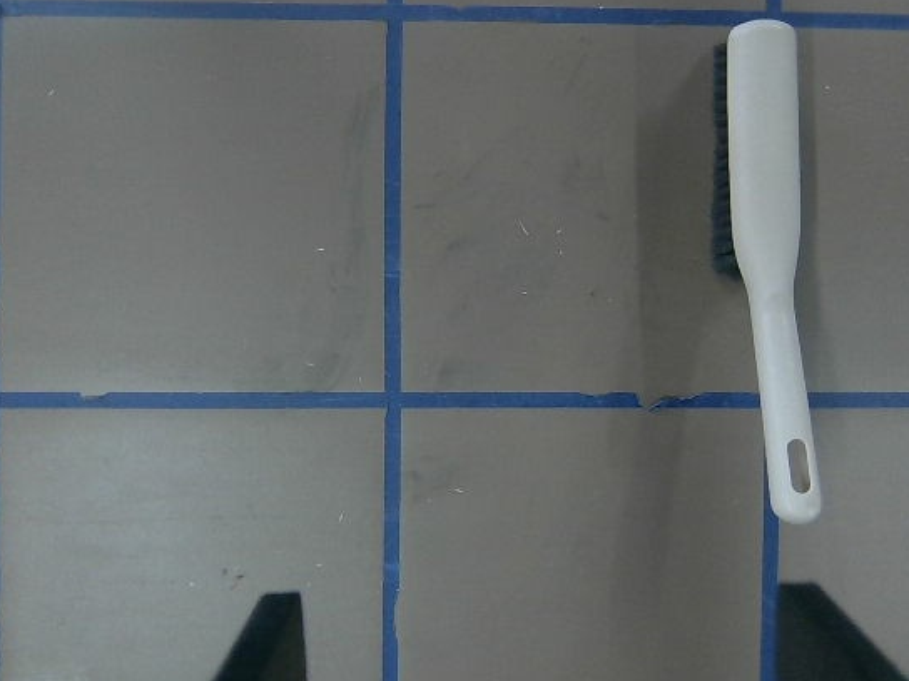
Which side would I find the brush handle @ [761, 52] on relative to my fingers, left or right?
Should be right.
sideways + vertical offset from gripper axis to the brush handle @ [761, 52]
Move the gripper 14.2 centimeters to the right and 18.0 centimeters up.
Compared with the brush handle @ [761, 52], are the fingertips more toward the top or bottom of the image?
The fingertips are nearer the bottom of the image than the brush handle @ [761, 52].
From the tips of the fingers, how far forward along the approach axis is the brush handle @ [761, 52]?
Looks like 28.6 centimeters.
